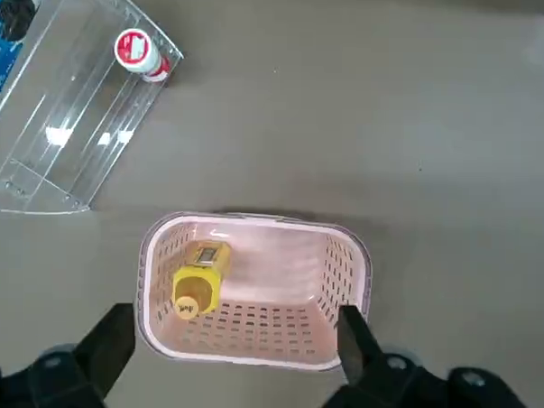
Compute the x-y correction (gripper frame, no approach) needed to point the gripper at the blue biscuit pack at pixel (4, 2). left by 24.9 cm; up by 21.9 cm
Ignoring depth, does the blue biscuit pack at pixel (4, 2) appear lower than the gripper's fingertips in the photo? no
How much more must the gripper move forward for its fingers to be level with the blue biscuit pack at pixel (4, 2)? approximately 21.8 cm
